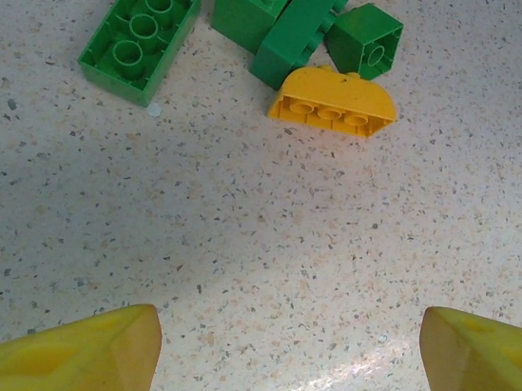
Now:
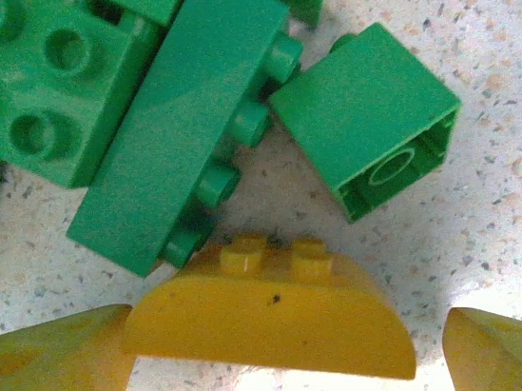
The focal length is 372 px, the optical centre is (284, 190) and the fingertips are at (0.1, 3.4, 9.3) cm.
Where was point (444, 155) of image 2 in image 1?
[392, 63]
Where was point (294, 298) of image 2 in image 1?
[352, 81]
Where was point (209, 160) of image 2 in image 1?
[316, 29]
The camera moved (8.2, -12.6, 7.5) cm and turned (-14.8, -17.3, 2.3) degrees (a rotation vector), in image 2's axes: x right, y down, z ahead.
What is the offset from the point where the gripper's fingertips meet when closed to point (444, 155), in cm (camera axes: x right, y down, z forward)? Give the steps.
Same point in image 1: (392, 63)
Lens distortion: small
With the camera's turn undone = (392, 63) rotated by (14.8, 17.3, -2.3) degrees = (551, -101)
Parallax in y = -101 - 155 = -256 px
Pixels from centre = -101 - 190 = -291 px
Depth = (focal length * move down - pixels from centre * move ahead) / parallax = (372 * (-12.6) - (-291) * 7.5) / (-256) = (-4687.2 - (-2182.5)) / (-256) = -2504.7 / (-256) = 9.8 cm
Right of the camera = (x - centre x) * depth / focal length = (444 - 284) * 9.8 / 372 = 4.2 cm
Down from the camera = (y - centre y) * depth / focal length = (155 - 190) * 9.8 / 372 = -0.9 cm
From the fingertips = (right, down, depth) - fingertips = (4.2, -0.9, 9.8) - (0.1, 3.4, 9.3) = (4.1, -4.3, 0.5) cm
Is that point where the fingertips would close? no
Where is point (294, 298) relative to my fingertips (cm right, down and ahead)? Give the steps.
Same point in image 1: (352, 81)
Lens distortion: small
With the camera's turn undone = (352, 81) rotated by (14.8, 17.3, -2.3) degrees = (490, -63)
Parallax in y = -63 - 298 = -361 px
Pixels from centre = -63 - 190 = -253 px
Depth = (focal length * move down - pixels from centre * move ahead) / parallax = (372 * (-12.6) - (-253) * 7.5) / (-361) = (-4687.2 - (-1897.5)) / (-361) = -2789.7 / (-361) = 7.7 cm
Right of the camera = (x - centre x) * depth / focal length = (294 - 284) * 7.7 / 372 = 0.2 cm
Down from the camera = (y - centre y) * depth / focal length = (298 - 190) * 7.7 / 372 = 2.2 cm
From the fingertips = (right, down, depth) - fingertips = (0.2, 2.2, 7.7) - (0.1, 3.4, 9.3) = (0.1, -1.2, -1.6) cm
Is that point where the fingertips would close? maybe
